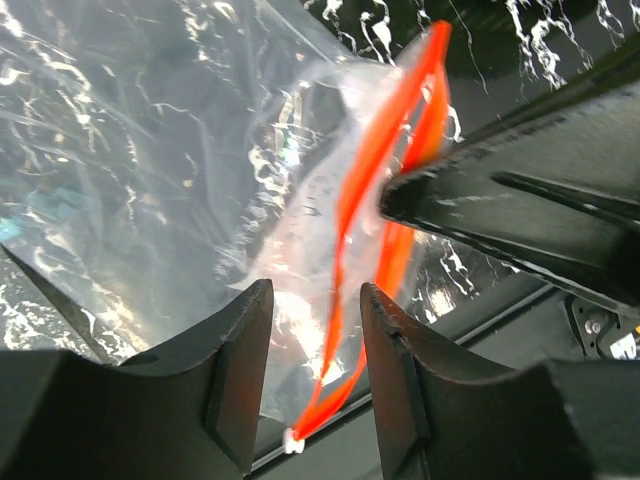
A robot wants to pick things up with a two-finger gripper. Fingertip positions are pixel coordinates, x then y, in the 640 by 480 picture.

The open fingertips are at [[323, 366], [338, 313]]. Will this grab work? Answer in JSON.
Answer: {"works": false, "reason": "too_narrow"}

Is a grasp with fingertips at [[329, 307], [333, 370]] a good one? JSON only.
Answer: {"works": false, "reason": "slips"}

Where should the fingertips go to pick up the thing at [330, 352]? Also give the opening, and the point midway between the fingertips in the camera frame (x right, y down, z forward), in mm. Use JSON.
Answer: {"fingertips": [[311, 342], [348, 346]], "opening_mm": 33, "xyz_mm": [7, 84, 327]}

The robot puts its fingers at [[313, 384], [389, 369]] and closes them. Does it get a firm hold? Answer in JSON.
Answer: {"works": false, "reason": "blocked"}

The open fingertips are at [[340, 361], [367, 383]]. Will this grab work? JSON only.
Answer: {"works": true}

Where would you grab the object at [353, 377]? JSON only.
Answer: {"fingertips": [[338, 370], [364, 385]]}

